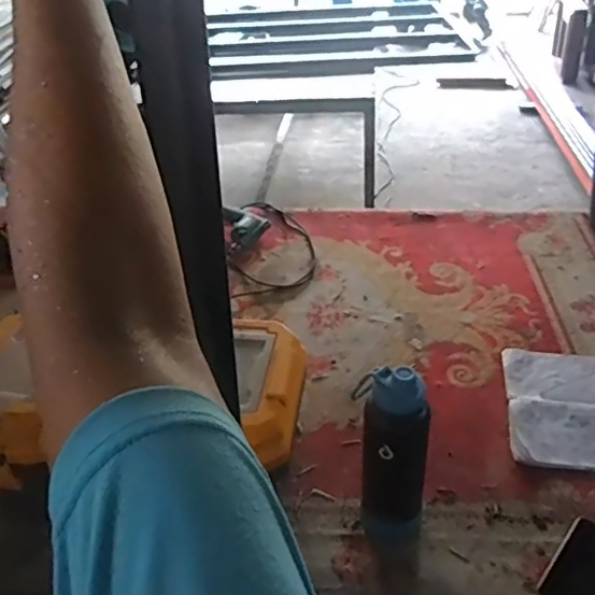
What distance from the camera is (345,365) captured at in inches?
48.78

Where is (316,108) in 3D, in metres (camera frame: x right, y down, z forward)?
(0.083, -0.808, 2.622)

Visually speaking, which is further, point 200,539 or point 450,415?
point 450,415

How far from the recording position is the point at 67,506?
0.213 m

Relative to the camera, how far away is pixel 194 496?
8.01 inches

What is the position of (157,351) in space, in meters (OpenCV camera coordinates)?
(-0.058, 0.022, 0.255)

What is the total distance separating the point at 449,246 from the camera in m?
1.605

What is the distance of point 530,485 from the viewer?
0.987 m

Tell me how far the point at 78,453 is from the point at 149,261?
92 mm

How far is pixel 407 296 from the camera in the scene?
142.8 centimetres

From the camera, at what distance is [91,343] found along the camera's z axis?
238 millimetres

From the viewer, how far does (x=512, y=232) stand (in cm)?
164.6

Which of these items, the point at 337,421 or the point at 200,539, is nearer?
the point at 200,539

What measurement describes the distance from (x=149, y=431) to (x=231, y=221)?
1.446 m

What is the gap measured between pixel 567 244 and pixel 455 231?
0.941 ft

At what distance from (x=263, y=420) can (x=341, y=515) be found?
0.279m

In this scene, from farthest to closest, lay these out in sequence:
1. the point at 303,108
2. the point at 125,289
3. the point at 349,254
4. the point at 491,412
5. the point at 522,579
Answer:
the point at 303,108
the point at 349,254
the point at 491,412
the point at 522,579
the point at 125,289

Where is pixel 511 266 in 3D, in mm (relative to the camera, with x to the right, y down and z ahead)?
(535, -78, 1517)

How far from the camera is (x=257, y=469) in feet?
0.763

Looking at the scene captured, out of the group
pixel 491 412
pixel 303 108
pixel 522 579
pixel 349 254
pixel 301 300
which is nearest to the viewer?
pixel 522 579

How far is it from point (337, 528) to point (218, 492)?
788 millimetres

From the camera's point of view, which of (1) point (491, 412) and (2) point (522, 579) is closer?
(2) point (522, 579)

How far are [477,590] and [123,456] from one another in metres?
0.773
